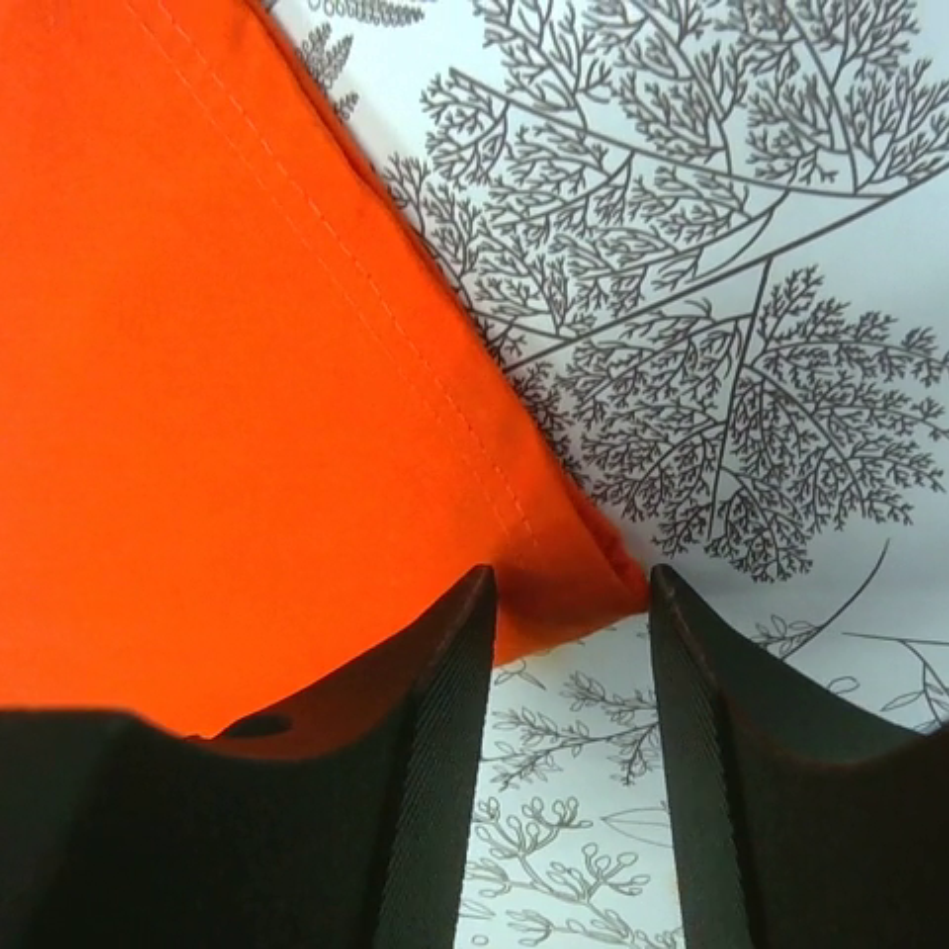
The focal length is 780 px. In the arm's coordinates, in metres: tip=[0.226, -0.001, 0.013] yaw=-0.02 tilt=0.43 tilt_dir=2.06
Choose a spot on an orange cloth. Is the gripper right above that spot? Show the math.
Orange cloth: pixel (236, 435)
Going straight down, the gripper lands at: (574, 572)
Error right in the image ≈ -0.068 m
Error up in the image ≈ 0.024 m
Image right, in the arm's axes = (cos(yaw), sin(yaw)) = (cos(-0.02), sin(-0.02)) = (1.000, -0.020)
Image up, in the arm's axes = (-sin(yaw), cos(yaw)) = (0.020, 1.000)
Move = error right * image right + error up * image up = -0.068 * (1.000, -0.020) + 0.024 * (0.020, 1.000) = (-0.068, 0.025) m
New position = tip + move = (0.226, -0.001) + (-0.068, 0.025) = (0.158, 0.024) m
Length of the move = sqrt((-0.068)^2 + 0.025^2) = 0.072 m
Lined up (within 0.02 m)? 0.072 >= 0.02, so no
